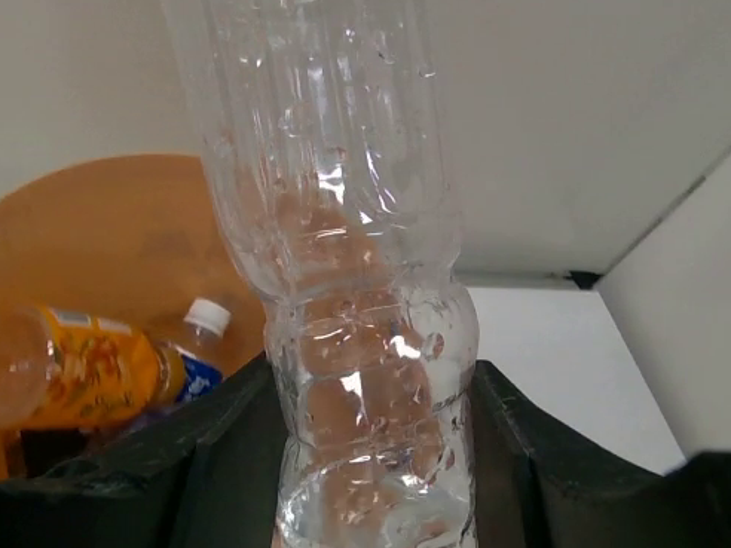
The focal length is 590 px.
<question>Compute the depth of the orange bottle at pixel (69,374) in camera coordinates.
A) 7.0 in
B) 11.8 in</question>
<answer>B</answer>
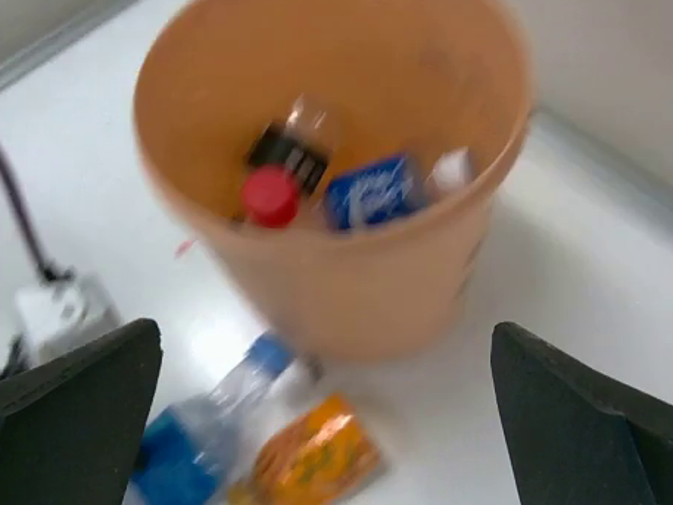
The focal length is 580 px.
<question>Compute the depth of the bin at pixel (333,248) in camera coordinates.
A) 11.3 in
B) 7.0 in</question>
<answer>A</answer>
